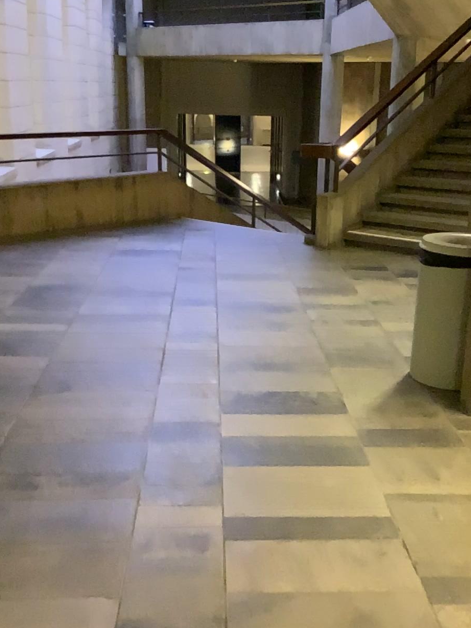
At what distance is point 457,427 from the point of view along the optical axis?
3700 mm

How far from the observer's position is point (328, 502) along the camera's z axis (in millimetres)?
2993

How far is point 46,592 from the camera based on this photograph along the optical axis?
7.98ft

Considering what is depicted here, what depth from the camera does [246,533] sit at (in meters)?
2.77

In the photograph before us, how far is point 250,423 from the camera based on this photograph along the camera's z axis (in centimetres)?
368

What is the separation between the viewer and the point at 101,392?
13.2 ft

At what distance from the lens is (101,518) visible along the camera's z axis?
286cm

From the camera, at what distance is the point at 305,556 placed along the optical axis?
2630mm
